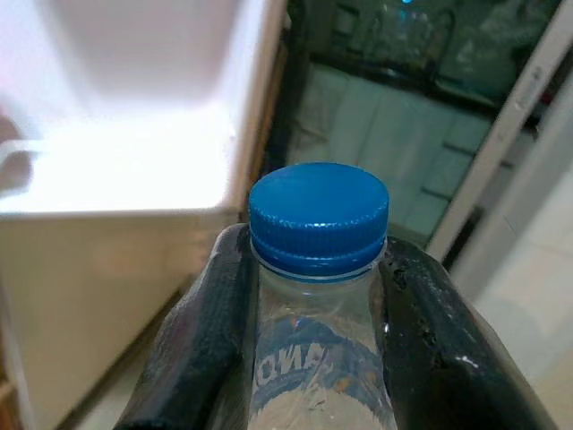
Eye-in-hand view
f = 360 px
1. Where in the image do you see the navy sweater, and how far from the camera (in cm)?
I don't see any navy sweater in this image.
2. Give me the depth of the blue-capped bottle.
Depth: 6.9 centimeters.
3. how far apart the surface at (29, 157) and the surface at (429, 47)
Around 95.0 centimeters, point to point.
4. What's the distance to the surface at (498, 42) from the camera position?
About 83.5 centimeters.
